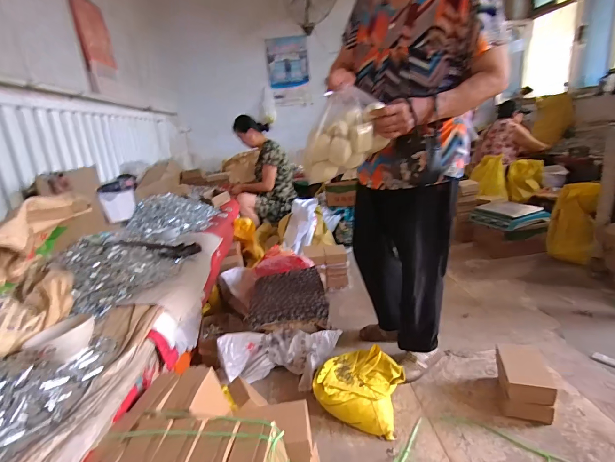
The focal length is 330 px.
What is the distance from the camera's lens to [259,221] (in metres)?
2.592

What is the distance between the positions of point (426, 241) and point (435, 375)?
0.529m

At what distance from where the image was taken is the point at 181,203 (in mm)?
2145

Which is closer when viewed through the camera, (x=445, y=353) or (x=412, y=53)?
(x=412, y=53)

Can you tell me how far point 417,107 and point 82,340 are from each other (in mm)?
1017

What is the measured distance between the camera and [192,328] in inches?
42.78

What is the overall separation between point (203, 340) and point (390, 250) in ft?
2.805

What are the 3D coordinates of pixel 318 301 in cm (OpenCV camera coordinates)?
(4.0, 26.7, 126.3)

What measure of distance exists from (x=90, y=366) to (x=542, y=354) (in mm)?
1448

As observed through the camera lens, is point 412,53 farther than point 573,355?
No

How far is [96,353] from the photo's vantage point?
84.2cm

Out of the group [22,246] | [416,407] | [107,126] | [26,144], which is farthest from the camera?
[107,126]

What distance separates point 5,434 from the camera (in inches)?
24.02

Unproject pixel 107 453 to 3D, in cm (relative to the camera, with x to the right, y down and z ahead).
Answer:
(-37.1, 41.4, 62.3)

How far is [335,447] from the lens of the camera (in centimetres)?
98.4

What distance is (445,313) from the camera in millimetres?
1675

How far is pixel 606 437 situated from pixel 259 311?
3.602ft

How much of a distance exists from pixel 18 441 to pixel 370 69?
113.9 centimetres

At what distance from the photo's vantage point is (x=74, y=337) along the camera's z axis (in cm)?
80.6

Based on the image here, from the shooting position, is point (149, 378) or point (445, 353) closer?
point (149, 378)

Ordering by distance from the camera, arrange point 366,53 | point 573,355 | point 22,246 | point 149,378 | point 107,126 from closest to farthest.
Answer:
1. point 22,246
2. point 149,378
3. point 366,53
4. point 573,355
5. point 107,126

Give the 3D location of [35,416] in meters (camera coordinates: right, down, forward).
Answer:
(-0.533, 0.362, 0.655)

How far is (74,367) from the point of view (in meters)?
0.798
